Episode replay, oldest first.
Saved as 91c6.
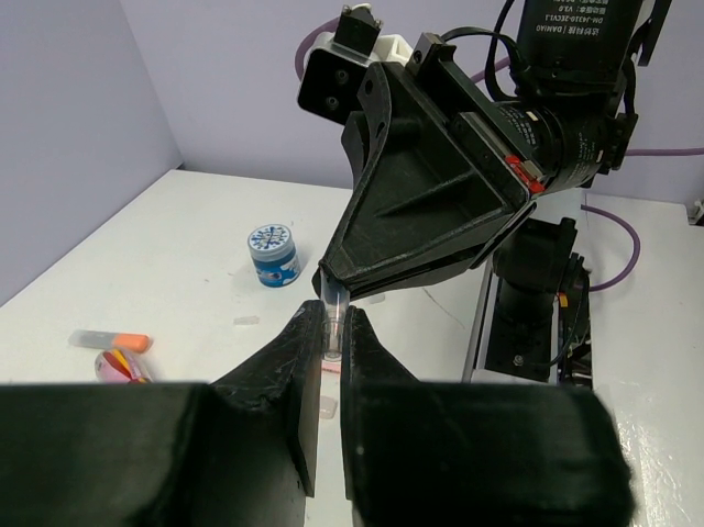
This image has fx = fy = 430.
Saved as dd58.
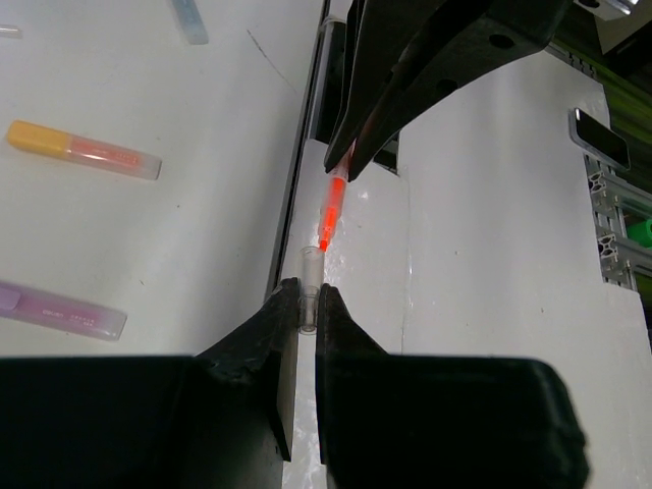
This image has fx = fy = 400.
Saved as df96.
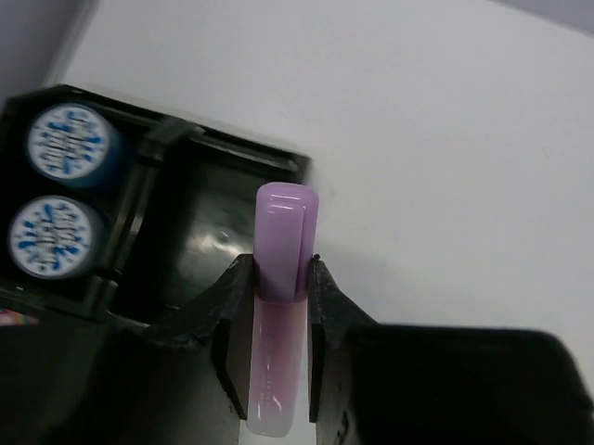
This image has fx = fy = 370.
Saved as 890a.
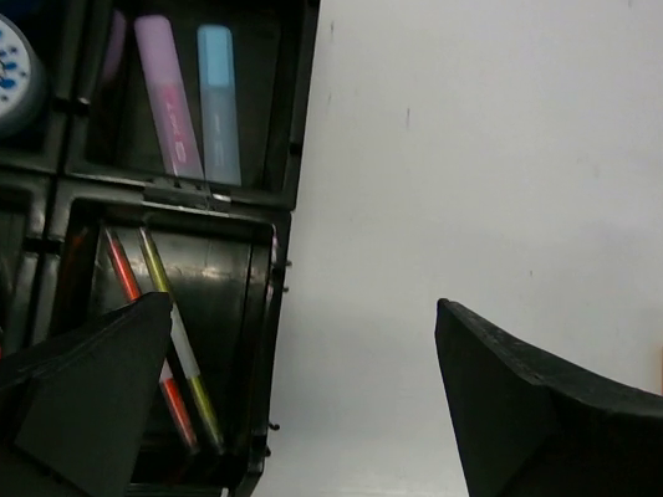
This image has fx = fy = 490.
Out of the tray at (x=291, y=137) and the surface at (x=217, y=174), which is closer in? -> The tray at (x=291, y=137)
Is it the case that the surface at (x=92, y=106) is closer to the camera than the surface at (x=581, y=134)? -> Yes
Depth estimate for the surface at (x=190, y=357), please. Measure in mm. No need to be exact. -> Around 309 mm
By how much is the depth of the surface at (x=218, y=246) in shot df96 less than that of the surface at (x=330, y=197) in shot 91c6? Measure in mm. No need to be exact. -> 460 mm
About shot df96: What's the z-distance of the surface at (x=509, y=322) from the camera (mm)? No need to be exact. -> Around 347 mm
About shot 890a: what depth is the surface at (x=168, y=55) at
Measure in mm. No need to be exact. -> Around 313 mm
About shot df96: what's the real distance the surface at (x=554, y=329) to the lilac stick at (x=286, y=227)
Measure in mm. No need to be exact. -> Around 344 mm
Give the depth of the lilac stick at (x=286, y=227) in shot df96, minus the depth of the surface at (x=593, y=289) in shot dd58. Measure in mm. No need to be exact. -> -466 mm
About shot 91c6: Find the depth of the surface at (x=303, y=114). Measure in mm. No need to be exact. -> Around 799 mm
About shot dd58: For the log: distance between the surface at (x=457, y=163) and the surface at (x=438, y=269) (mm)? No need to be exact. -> Around 173 mm
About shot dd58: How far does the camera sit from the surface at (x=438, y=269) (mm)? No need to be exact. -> Around 491 mm
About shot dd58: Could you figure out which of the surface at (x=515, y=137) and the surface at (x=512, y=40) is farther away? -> The surface at (x=515, y=137)
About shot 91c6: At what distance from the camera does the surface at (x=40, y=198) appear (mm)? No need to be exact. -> Around 696 mm
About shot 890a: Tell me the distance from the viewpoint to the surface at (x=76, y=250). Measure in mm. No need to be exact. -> Around 256 mm
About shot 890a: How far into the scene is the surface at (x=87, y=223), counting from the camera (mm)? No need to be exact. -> Around 267 mm
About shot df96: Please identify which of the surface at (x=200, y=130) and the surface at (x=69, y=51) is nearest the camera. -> The surface at (x=200, y=130)
